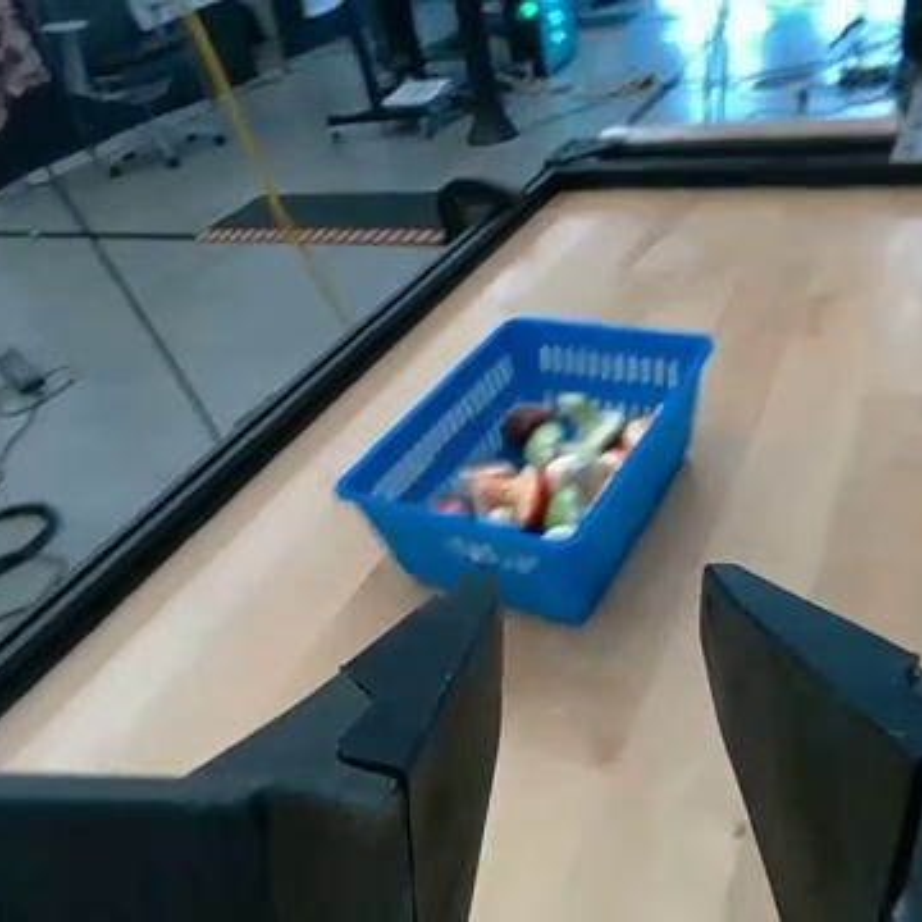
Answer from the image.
Measured from the fingertips, the blue perforated basket at (539, 359) is 0.332 m away.
